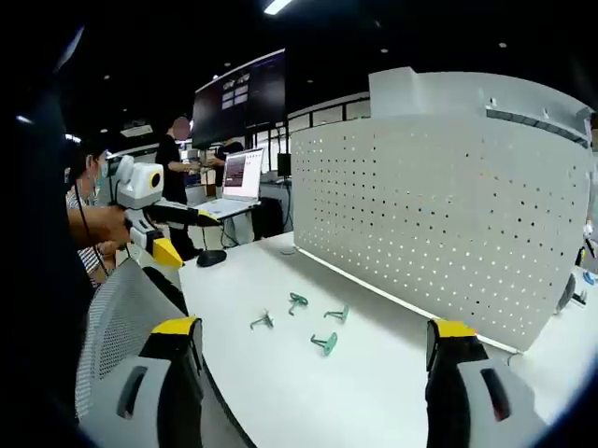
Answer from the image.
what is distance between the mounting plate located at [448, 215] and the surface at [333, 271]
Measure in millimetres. 333
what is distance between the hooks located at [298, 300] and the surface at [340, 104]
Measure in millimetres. 4396
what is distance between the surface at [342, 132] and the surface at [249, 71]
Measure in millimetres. 589
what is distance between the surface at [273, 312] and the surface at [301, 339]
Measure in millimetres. 92
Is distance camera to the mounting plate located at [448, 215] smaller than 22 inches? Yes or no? Yes.
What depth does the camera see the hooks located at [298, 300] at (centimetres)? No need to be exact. 39
